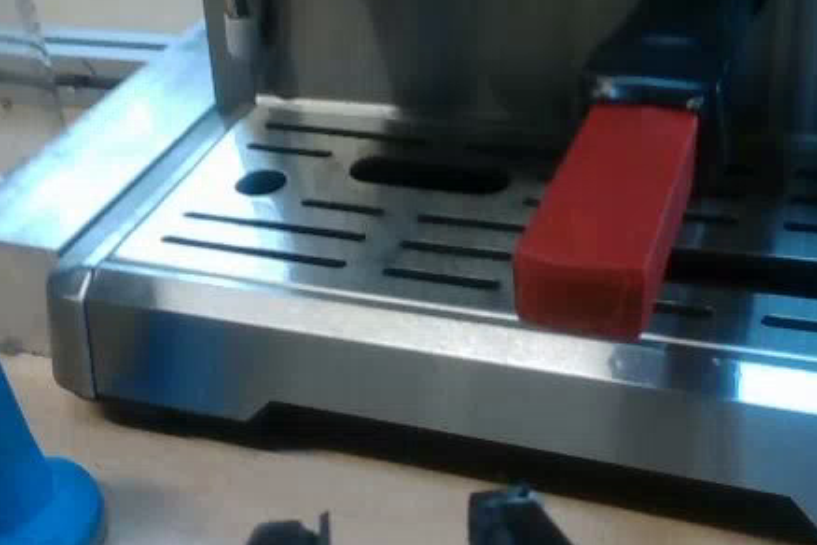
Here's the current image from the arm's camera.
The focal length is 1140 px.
Question: If x increases rightward in the image, is the image x of the handle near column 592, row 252 minus the image x of the blue tamper negative or positive?
Answer: positive

Question: Would someone who claims the handle lies right of the image centre be mistaken?
Answer: no

Question: With a gradient filter shading the lower part of the frame, which of the handle or the blue tamper receives heavier shading?
Answer: the blue tamper

Question: A time-of-flight sensor at the camera times light round trips. Which gives the longer round trip: the handle or the blue tamper?
Answer: the blue tamper

Question: Which has less clearance from the photo's top edge, the blue tamper or the handle?
Answer: the handle

